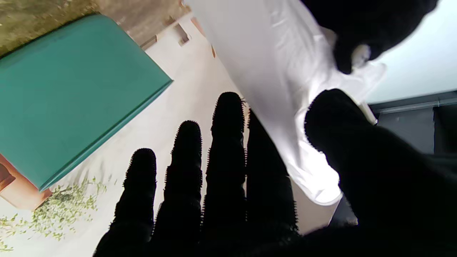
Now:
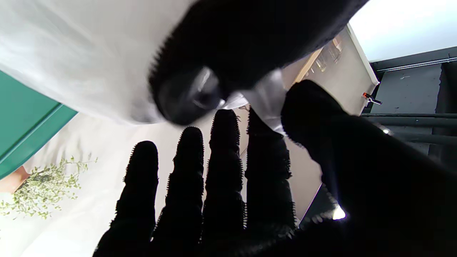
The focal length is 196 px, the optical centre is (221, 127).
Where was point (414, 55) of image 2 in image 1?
[406, 99]
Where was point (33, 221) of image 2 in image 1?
[47, 242]
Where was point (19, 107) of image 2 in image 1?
[95, 119]
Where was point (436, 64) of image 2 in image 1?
[428, 107]
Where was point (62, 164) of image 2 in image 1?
[84, 184]
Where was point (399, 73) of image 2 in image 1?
[394, 115]
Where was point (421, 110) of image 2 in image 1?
[420, 150]
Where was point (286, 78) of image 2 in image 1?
hidden
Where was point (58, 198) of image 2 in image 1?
[74, 219]
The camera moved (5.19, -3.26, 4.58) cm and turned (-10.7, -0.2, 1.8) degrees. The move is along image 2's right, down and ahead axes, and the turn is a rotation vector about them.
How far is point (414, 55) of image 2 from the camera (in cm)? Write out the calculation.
Same point in image 1: (406, 99)
Lens distortion: small
With the camera's turn undone = (406, 99) rotated by (10.7, 0.2, -1.8) degrees = (415, 54)
Shift in x = 415 - 414 = 1 px, too small to triangulate
Estimated depth: about 240.8 cm
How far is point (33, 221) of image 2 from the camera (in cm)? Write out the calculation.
Same point in image 1: (47, 242)
Lens distortion: small
With the camera's turn undone = (47, 242) rotated by (10.7, 0.2, -1.8) degrees = (66, 202)
Shift in x = 66 - 33 = 33 px
Pixels from centre = 66 - 221 = -155 px
Depth = (focal length * move right - pixels from centre * move ahead) / shift = (196 * 5.19 - (-155) * 4.58) / 33 = (1017.24 - (-709.9)) / 33 = 1727.14 / 33 = 52.3 cm
